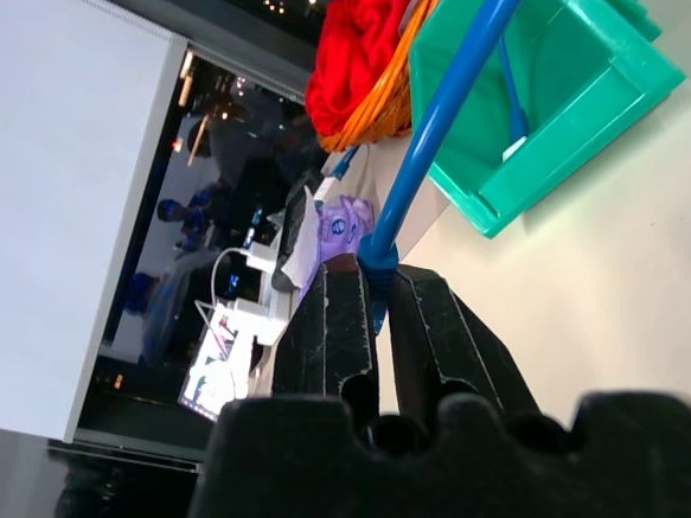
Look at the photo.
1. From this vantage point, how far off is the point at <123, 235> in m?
around 0.999 m
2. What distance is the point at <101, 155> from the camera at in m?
around 0.920 m
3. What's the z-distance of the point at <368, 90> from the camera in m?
around 0.444 m
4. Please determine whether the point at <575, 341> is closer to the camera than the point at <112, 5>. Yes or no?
yes
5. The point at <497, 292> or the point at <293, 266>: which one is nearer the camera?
the point at <497, 292>
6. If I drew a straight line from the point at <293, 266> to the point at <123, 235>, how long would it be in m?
around 0.679 m
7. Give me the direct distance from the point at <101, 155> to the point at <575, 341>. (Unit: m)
around 0.952 m
